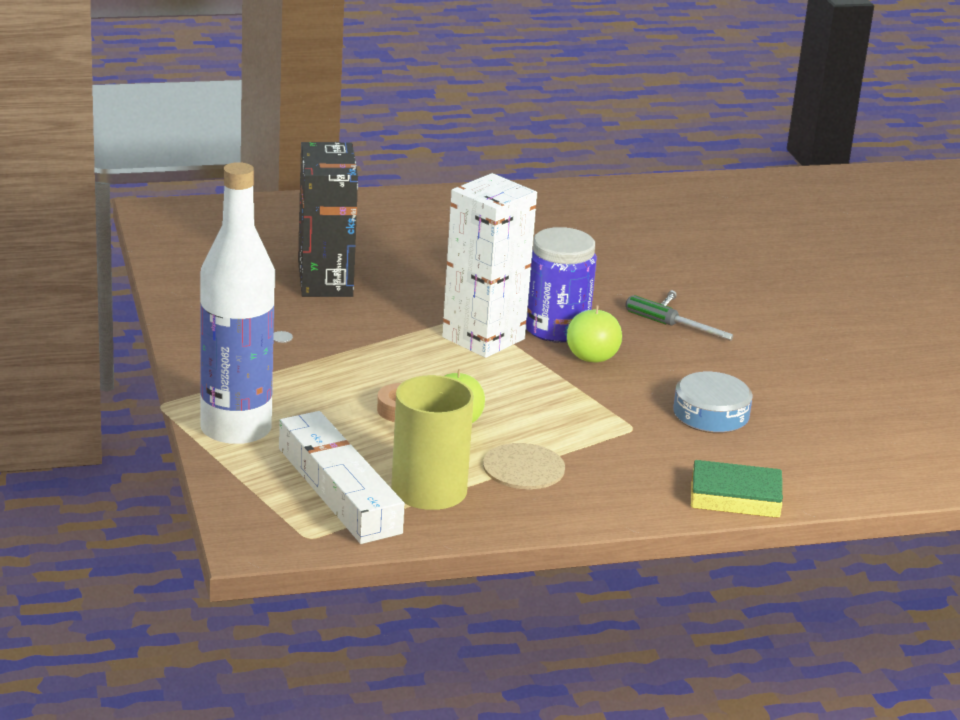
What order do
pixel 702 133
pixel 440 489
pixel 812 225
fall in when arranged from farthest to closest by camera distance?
pixel 702 133
pixel 812 225
pixel 440 489

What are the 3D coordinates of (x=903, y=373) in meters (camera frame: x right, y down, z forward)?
(0.496, 0.016, 2.481)

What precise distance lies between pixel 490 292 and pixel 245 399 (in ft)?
1.108

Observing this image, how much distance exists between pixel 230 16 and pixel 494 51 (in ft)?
2.457

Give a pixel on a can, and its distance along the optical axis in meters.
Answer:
(712,402), 2.320 meters

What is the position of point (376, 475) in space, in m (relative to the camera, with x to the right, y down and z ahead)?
(-0.104, 0.117, 2.138)

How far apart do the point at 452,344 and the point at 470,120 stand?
2.922 meters

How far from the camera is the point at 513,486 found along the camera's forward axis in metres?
2.204

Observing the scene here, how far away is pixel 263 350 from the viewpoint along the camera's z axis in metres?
2.208

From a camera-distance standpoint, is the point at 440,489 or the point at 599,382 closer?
the point at 440,489

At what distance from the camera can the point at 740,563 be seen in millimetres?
3657

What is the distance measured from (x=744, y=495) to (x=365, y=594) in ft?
4.685

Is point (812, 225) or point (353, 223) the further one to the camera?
point (812, 225)

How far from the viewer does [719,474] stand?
7.244 feet

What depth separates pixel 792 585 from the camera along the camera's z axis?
3609 mm

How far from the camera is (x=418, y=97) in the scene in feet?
17.871

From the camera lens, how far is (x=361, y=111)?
17.519 feet

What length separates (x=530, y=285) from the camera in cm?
247.6
